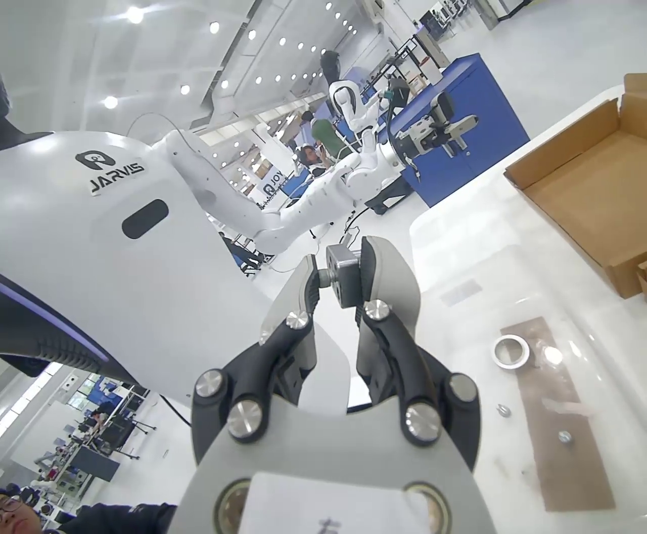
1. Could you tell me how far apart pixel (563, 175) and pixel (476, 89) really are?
Just about 1.011 m.
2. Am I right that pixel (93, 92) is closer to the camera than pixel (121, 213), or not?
No.
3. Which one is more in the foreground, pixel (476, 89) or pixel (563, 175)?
Looks like pixel (563, 175).
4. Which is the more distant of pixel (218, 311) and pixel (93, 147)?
Farther: pixel (218, 311)
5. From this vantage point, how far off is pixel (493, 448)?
Roughly 0.276 m from the viewpoint.
